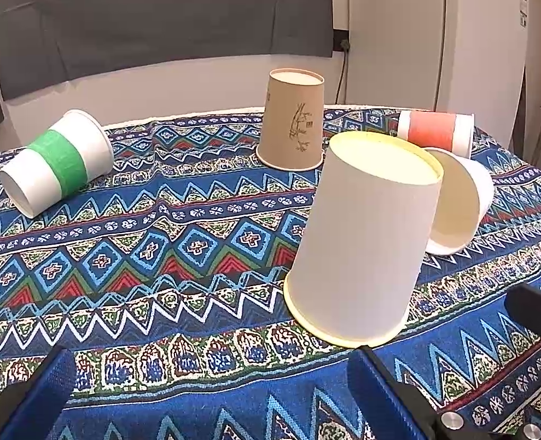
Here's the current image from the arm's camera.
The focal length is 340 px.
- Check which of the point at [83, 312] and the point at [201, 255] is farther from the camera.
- The point at [201, 255]
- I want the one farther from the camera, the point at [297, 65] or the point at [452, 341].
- The point at [297, 65]
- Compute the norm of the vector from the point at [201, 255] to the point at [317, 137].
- 17.1 cm
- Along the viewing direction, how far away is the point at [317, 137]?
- 31.7 cm
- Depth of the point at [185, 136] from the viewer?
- 38.9 cm
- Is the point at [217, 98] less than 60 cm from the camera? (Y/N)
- N
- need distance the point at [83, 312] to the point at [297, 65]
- 117.1 cm
